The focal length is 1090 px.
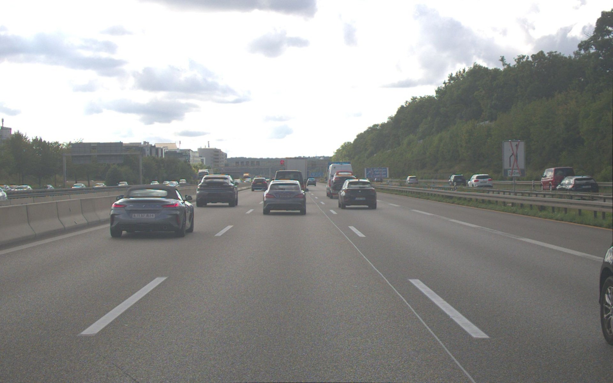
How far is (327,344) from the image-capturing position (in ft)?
32.9

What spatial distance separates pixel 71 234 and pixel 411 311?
1720 cm

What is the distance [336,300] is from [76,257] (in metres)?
8.07

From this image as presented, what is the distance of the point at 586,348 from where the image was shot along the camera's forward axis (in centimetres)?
994

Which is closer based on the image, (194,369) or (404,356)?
(194,369)

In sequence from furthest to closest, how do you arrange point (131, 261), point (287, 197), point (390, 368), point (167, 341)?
1. point (287, 197)
2. point (131, 261)
3. point (167, 341)
4. point (390, 368)

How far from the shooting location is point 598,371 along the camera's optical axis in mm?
8735

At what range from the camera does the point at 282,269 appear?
1821 centimetres

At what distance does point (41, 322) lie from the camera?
11428 millimetres

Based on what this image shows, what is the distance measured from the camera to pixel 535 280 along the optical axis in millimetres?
16269

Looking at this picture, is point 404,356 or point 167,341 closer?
point 404,356

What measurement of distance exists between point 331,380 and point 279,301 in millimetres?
5262

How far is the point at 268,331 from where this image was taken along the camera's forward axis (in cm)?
1083

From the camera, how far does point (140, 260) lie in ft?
65.4

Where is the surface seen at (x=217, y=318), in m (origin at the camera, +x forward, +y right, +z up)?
(11.82, -0.94, -1.40)

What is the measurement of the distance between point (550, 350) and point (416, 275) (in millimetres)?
7301

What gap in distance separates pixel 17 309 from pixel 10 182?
38.9 metres

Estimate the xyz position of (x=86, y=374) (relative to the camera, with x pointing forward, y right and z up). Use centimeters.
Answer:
(847, -169, -144)

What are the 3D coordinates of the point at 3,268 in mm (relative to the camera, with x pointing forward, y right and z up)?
(18218, -5012, -1333)

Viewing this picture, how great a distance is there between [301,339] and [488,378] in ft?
8.17

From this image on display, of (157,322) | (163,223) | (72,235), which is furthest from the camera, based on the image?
(72,235)

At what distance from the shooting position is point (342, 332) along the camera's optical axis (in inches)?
425

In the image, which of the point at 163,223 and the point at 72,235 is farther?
the point at 72,235
